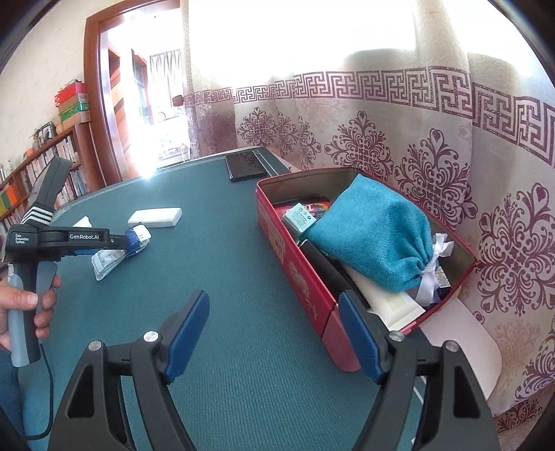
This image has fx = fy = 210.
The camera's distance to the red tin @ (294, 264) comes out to 19 cm.
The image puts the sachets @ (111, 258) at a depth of 23 cm.
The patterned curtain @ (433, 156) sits 17 cm from the camera.
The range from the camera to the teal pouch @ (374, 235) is 14 cm.
